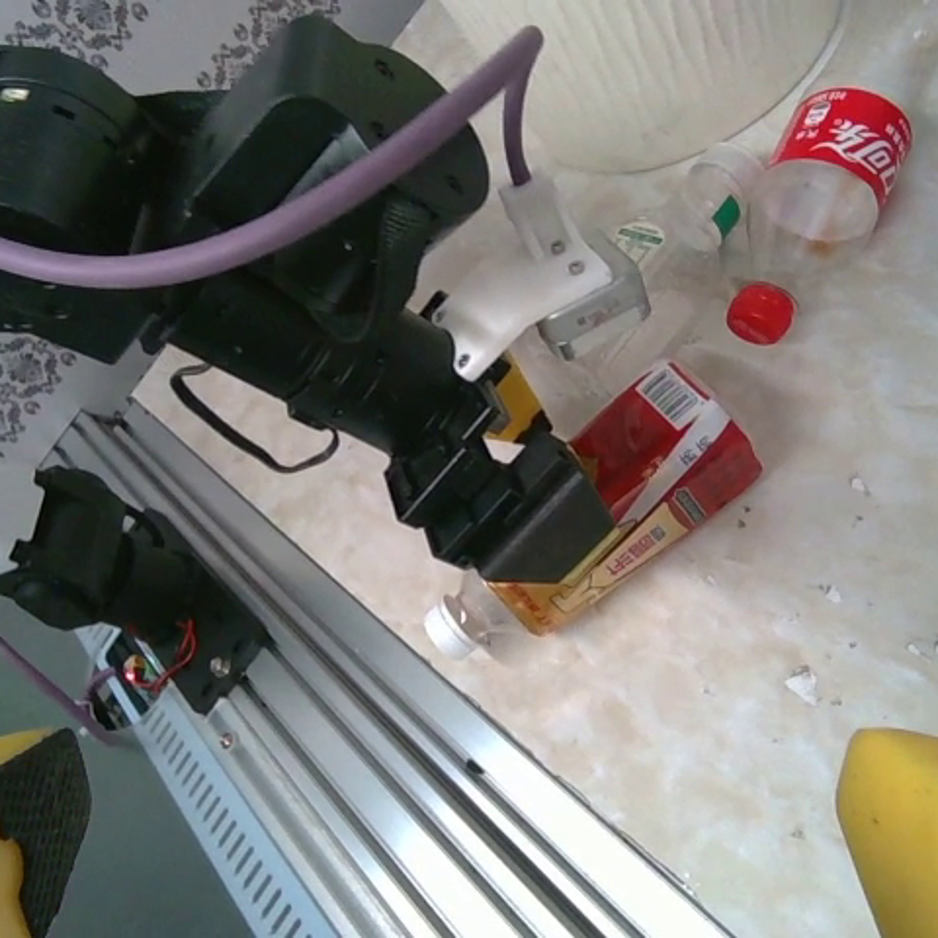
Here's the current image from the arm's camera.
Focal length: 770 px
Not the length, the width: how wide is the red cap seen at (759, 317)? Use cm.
about 3.0 cm
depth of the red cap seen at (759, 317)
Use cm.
about 37.6 cm
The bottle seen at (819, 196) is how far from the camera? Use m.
about 0.385 m
